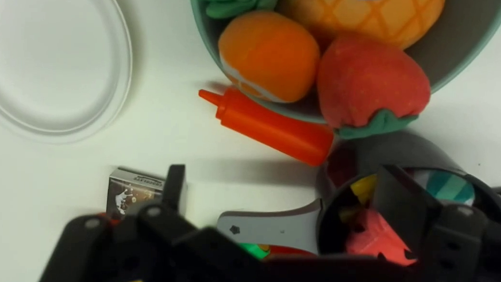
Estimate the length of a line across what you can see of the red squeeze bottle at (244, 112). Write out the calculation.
Real size ≈ 11.6 cm
Edges: (199, 91), (330, 151)
Apparent size = √((330 - 199)² + (151 - 91)²) = 144 px
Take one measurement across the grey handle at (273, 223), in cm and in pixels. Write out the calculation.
Real size ≈ 7.2 cm
Edges: (217, 219), (316, 226)
Apparent size = √((316 - 217)² + (226 - 219)²) = 99 px
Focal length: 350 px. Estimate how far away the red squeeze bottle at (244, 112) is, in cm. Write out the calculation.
Depth = focal length · real size / apparent size = 350 · 11.6 / 144 = 28.2 cm
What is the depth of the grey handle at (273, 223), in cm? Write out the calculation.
Depth = focal length · real size / apparent size = 350 · 7.2 / 99 = 25.5 cm
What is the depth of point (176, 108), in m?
0.32
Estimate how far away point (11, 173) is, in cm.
38.8
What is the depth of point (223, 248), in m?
0.09
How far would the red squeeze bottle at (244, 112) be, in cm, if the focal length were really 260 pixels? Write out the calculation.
Depth = focal length · real size / apparent size = 260 · 11.6 / 144 = 20.9 cm
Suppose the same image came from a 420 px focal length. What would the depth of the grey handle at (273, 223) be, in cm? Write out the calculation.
Depth = focal length · real size / apparent size = 420 · 7.2 / 99 = 30.5 cm
